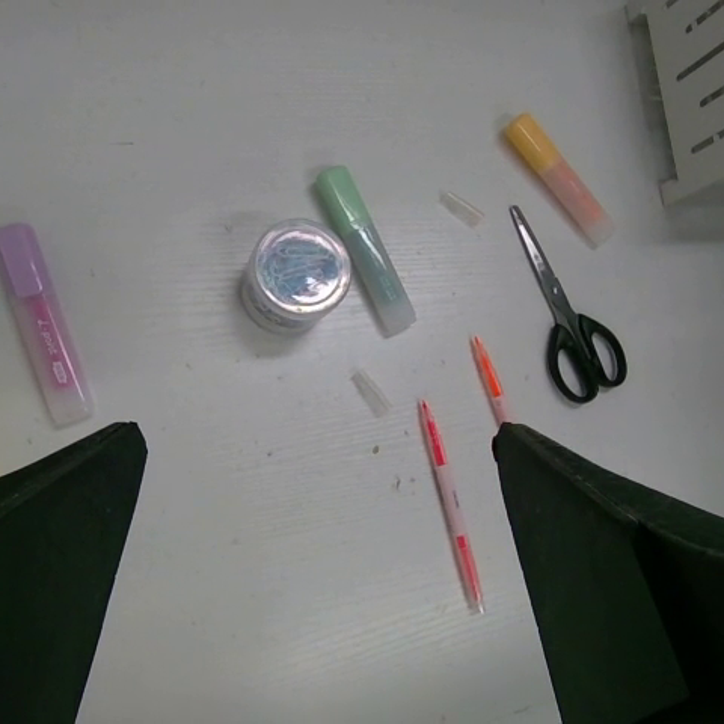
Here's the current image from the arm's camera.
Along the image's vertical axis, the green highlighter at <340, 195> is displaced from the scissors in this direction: up.
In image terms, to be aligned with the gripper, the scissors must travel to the left.
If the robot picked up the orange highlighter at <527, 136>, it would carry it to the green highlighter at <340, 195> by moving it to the left in the frame.
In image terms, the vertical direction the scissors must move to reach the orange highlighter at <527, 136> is up.
